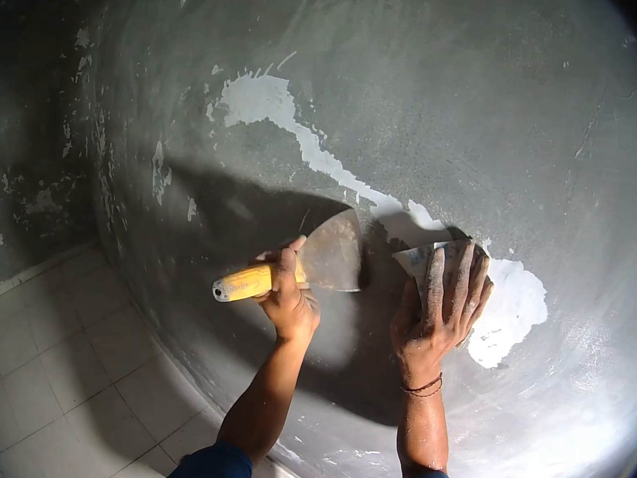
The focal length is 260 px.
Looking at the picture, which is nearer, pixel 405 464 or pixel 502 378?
pixel 502 378

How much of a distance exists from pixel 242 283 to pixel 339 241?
11.7 cm

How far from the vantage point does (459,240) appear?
0.765ft

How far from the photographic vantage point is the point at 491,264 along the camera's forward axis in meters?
0.220

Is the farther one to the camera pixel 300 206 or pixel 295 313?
pixel 300 206

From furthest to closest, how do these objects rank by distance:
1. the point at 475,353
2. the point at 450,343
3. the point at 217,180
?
the point at 217,180, the point at 475,353, the point at 450,343

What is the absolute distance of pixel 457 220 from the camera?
23.0 cm

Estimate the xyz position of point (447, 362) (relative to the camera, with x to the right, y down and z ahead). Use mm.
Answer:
(174, 160, 279)

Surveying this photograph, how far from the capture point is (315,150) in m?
0.288

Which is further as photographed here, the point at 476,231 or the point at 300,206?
the point at 300,206

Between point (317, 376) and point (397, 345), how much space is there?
24.9cm

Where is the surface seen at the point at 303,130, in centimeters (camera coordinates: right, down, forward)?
(-1.7, -12.9, 28.7)

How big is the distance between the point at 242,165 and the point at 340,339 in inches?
11.84

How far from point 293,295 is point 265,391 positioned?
13.5cm

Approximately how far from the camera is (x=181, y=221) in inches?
20.44

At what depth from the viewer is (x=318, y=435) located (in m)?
0.547

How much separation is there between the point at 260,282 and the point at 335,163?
0.511 feet

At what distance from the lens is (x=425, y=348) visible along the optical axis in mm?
227

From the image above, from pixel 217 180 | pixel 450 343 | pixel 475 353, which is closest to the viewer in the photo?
pixel 450 343

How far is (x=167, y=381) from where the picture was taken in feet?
3.311

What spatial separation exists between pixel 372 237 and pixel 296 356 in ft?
0.543

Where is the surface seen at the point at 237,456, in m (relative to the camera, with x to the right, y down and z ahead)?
(-0.100, 0.282, 0.228)

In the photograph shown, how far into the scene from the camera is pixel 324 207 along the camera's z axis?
1.013 ft
